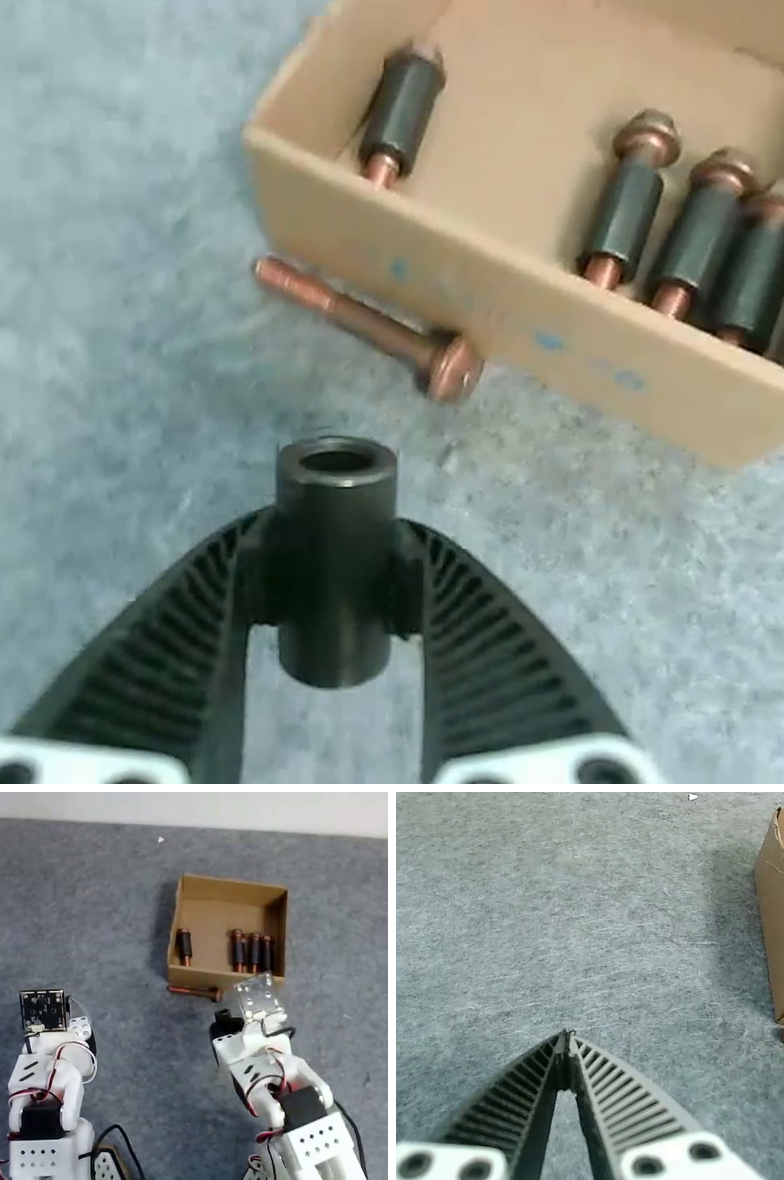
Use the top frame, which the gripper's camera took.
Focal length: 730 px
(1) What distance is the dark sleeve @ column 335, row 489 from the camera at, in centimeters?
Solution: Its depth is about 9.9 centimeters.
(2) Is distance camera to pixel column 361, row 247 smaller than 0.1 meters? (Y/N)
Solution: N
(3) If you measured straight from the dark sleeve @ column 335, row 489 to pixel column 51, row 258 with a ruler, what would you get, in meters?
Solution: 0.174 meters
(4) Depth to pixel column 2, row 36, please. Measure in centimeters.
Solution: Somewhere near 26.6 centimeters.
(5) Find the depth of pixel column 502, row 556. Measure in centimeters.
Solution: It's roughly 19.7 centimeters from the lens.
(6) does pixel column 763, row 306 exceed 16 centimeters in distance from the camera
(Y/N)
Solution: Y
